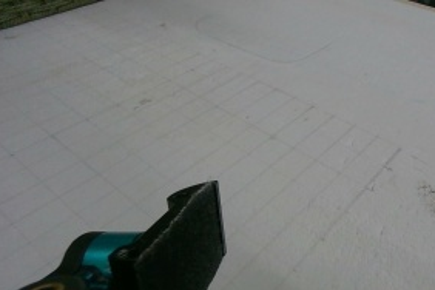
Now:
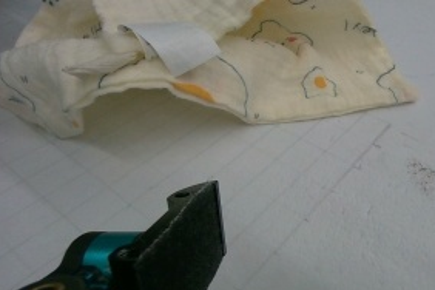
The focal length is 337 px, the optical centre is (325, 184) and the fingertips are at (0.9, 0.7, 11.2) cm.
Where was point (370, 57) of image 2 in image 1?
[381, 83]
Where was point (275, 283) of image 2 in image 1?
out of view
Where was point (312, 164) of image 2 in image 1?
[327, 185]
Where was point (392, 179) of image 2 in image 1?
[403, 201]
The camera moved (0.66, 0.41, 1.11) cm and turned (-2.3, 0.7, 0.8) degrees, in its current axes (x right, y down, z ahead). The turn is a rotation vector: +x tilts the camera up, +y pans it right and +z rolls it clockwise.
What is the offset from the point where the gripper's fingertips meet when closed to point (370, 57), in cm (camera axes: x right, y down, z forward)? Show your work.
Match in image 1: (381, 83)
Lens distortion: small, but there's too little parallax to triangulate reliably
Depth: about 26.5 cm
Right of the camera = (x - centre x) * depth / focal length = (370 - 325) * 26.5 / 337 = 3.5 cm
Down from the camera = (y - centre y) * depth / focal length = (57 - 184) * 26.5 / 337 = -10.0 cm
From the fingertips = (right, down, depth) - fingertips = (3.5, -10.0, 26.5) - (0.9, 0.7, 11.2) = (2.6, -10.7, 15.3) cm
If I closed now, would that point be between the fingertips? no
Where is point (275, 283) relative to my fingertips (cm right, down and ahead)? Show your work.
Match in image 1: out of view, so can't triangulate
Depth: about 15.0 cm
Right of the camera = (x - centre x) * depth / focal length = (275 - 325) * 15.0 / 337 = -2.2 cm
Down from the camera = (y - centre y) * depth / focal length = (283 - 184) * 15.0 / 337 = 4.4 cm
From the fingertips = (right, down, depth) - fingertips = (-2.2, 4.4, 15.0) - (0.9, 0.7, 11.2) = (-3.1, 3.7, 3.8) cm
If I closed now, would that point be between the fingertips? no
